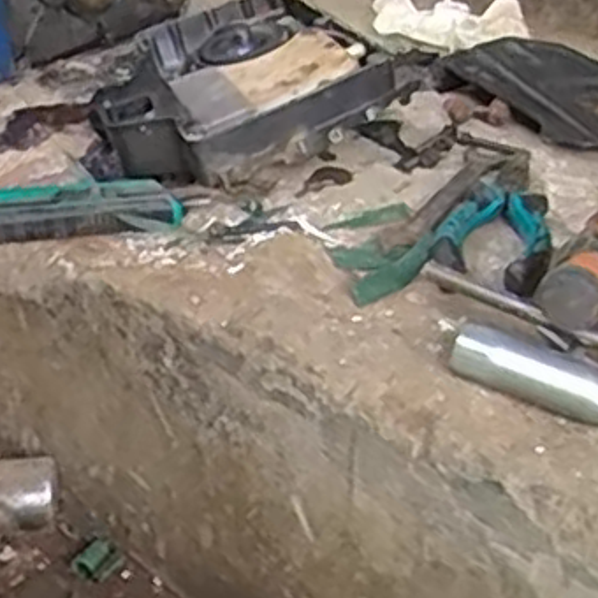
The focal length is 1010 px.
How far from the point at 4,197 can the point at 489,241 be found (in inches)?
10.20

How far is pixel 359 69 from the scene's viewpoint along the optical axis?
0.578 metres

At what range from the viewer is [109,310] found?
49.8cm

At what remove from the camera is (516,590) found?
1.248 ft

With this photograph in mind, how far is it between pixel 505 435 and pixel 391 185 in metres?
0.227

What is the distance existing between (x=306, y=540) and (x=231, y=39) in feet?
1.126

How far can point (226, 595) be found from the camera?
511mm

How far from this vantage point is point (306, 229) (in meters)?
0.532

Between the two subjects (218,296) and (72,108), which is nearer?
(218,296)

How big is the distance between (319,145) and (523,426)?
9.61 inches

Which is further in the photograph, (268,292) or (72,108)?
(72,108)

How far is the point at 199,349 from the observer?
1.504 feet

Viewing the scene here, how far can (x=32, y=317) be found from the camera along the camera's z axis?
0.548 m

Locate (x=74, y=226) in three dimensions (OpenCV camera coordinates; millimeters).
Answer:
(-119, -39, 537)

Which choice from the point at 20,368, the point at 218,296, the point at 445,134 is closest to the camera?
the point at 218,296

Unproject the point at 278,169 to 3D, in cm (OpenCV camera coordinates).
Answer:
(-1.2, -7.5, 58.4)

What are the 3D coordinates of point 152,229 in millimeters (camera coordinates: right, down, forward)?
(-77, -37, 533)

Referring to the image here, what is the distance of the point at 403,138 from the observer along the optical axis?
643 millimetres

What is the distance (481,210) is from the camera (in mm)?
519

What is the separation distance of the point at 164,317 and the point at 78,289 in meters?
0.067

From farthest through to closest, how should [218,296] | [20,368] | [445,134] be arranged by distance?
[445,134]
[20,368]
[218,296]

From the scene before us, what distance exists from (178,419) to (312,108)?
0.627ft

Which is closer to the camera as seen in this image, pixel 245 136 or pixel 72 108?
pixel 245 136
